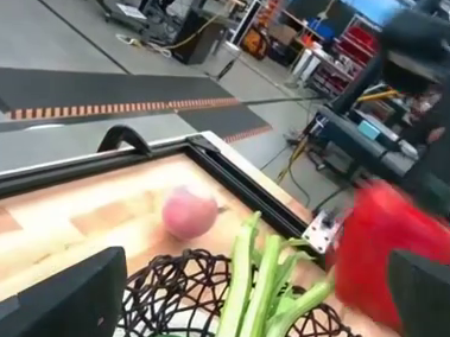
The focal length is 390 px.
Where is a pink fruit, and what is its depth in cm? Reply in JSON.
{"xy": [190, 207], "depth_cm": 50.4}
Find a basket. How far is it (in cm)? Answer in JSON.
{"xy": [156, 316], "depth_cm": 36.8}
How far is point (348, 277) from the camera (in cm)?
22.8
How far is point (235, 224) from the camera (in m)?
0.634
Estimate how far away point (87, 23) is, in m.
3.520
